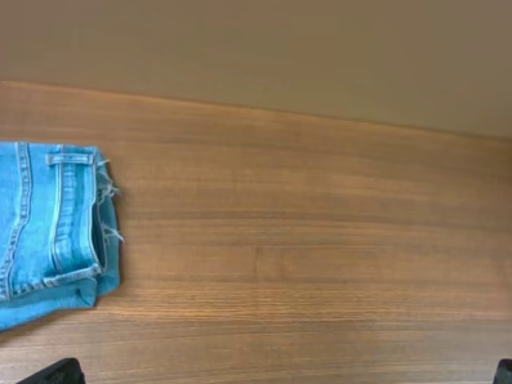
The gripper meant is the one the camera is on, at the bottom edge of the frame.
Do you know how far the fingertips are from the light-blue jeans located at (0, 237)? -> 43.5 centimetres in a straight line.
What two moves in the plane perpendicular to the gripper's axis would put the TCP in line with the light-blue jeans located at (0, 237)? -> Move 29.3 centimetres to the left and 11.6 centimetres down.
